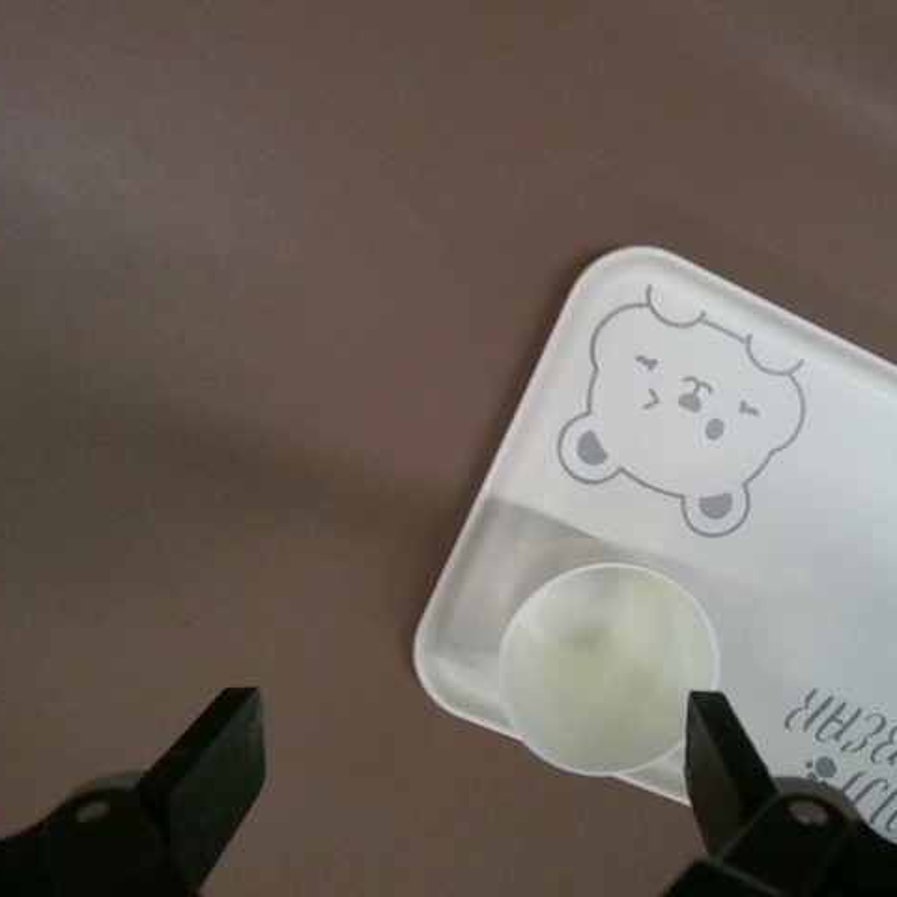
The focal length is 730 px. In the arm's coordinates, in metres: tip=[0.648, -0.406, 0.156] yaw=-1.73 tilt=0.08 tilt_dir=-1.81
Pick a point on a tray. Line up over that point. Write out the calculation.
Tray: pixel (894, 559)
Where the gripper would land: (468, 565)
Offset right in the image ≈ 0.198 m
Offset up in the image ≈ -0.006 m
Image right, in the arm's axes = (cos(yaw), sin(yaw)) = (cos(-1.73), sin(-1.73)) = (-0.159, -0.987)
Image up, in the arm's axes = (-sin(yaw), cos(yaw)) = (0.987, -0.159)
Move = offset right * image right + offset up * image up = 0.198 * (-0.159, -0.987) + (-0.006) * (0.987, -0.159) = (-0.037, -0.194) m
Goal = tip + move = (0.648, -0.406) + (-0.037, -0.194) = (0.611, -0.600) m
Length of the move = sqrt((-0.037)^2 + (-0.194)^2) = 0.197 m
Lined up before moving (within 0.02 m)? 0.197 >= 0.02, so no
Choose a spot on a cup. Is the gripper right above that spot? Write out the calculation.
Cup: pixel (602, 654)
Where the gripper would land: (468, 565)
Offset right in the image ≈ 0.060 m
Offset up in the image ≈ -0.044 m
Image right, in the arm's axes = (cos(yaw), sin(yaw)) = (cos(-1.73), sin(-1.73)) = (-0.159, -0.987)
Image up, in the arm's axes = (-sin(yaw), cos(yaw)) = (0.987, -0.159)
Move = offset right * image right + offset up * image up = 0.060 * (-0.159, -0.987) + (-0.044) * (0.987, -0.159) = (-0.053, -0.052) m
Goal = tip + move = (0.648, -0.406) + (-0.053, -0.052) = (0.595, -0.458) m
Length of the move = sqrt((-0.053)^2 + (-0.052)^2) = 0.074 m
Lined up (within 0.02 m)? 0.074 >= 0.02, so no
